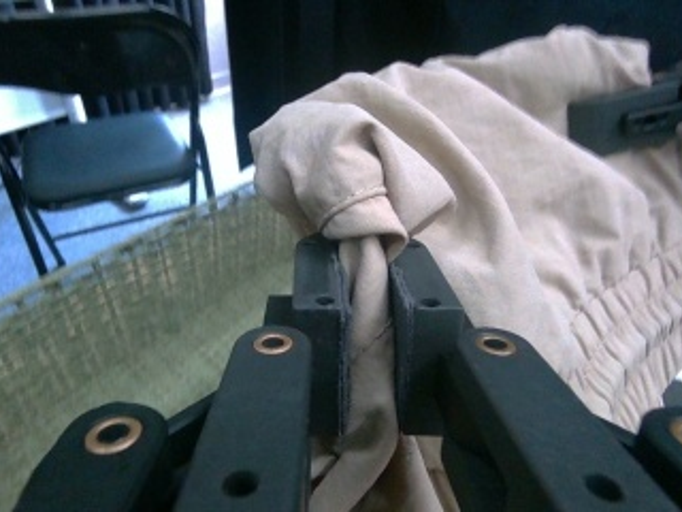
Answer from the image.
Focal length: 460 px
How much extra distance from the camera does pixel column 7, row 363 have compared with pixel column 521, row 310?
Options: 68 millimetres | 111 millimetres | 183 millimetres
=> 183 millimetres
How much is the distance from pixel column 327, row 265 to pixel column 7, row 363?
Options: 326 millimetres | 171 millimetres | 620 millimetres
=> 326 millimetres
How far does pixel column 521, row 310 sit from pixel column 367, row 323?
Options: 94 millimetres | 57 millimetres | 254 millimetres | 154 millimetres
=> 57 millimetres
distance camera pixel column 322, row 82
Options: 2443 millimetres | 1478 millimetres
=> 1478 millimetres
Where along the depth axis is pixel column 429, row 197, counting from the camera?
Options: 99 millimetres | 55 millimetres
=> 99 millimetres
